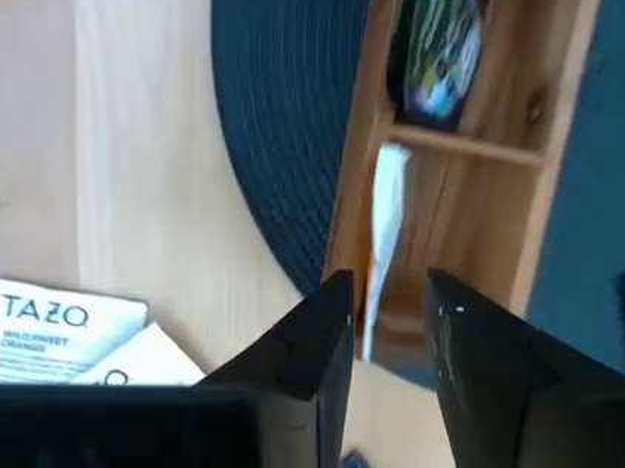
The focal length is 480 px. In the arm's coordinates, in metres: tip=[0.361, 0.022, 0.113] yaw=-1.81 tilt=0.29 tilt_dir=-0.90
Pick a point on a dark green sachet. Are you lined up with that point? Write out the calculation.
Dark green sachet: pixel (440, 25)
Where the gripper would land: (325, 217)
Error right in the picture: about 0.038 m
Error up in the picture: about 0.077 m
Picture right, in the arm's axes = (cos(yaw), sin(yaw)) = (cos(-1.81), sin(-1.81)) = (-0.237, -0.972)
Picture up, in the arm's axes = (-sin(yaw), cos(yaw)) = (0.972, -0.237)
Move = error right * picture right + error up * picture up = 0.038 * (-0.237, -0.972) + 0.077 * (0.972, -0.237) = (0.066, -0.055) m
New position = tip + move = (0.361, 0.022) + (0.066, -0.055) = (0.427, -0.033) m
Distance to move = sqrt(0.066^2 + (-0.055)^2) = 0.086 m
Lined up (within 0.02 m)? 0.086 >= 0.02, so no
